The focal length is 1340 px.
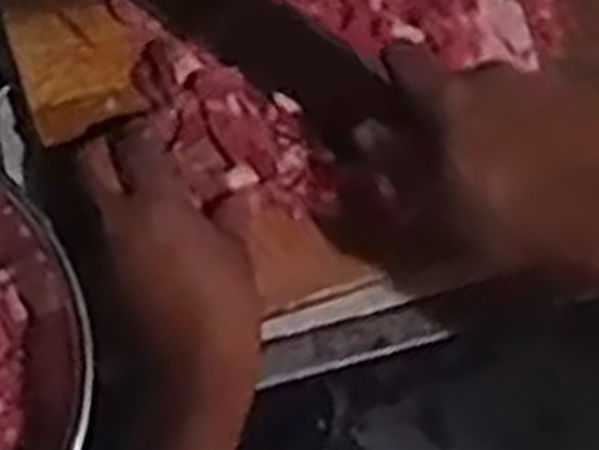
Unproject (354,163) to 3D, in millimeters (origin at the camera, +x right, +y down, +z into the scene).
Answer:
(29, -33, 728)

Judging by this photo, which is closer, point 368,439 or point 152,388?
point 152,388

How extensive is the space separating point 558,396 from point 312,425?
0.292 metres

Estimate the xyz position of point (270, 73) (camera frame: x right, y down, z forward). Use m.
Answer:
(-0.015, -0.080, 0.715)

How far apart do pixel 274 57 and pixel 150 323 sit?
0.158 metres

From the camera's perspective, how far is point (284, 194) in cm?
73.2

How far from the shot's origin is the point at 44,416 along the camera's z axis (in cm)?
68.7

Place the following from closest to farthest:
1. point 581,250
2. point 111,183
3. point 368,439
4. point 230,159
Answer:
1. point 581,250
2. point 111,183
3. point 230,159
4. point 368,439

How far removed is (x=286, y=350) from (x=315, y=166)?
0.103 metres

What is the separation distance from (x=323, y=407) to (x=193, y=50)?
2.636 ft

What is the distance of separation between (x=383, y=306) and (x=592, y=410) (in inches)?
33.88

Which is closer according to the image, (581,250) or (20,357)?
(581,250)

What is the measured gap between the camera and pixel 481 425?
1.595m

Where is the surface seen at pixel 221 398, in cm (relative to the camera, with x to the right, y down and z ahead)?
(-3.6, 7.9, 61.6)

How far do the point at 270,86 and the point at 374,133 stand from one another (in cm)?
8.3

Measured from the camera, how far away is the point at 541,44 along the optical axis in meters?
0.780

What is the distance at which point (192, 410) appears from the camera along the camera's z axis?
23.99 inches

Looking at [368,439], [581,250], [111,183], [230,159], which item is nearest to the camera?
[581,250]

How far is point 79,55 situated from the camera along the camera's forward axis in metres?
0.729

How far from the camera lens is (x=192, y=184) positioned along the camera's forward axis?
2.380 feet

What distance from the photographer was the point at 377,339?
0.762 m

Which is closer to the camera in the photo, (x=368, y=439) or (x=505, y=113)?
(x=505, y=113)

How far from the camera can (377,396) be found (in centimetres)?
152.3
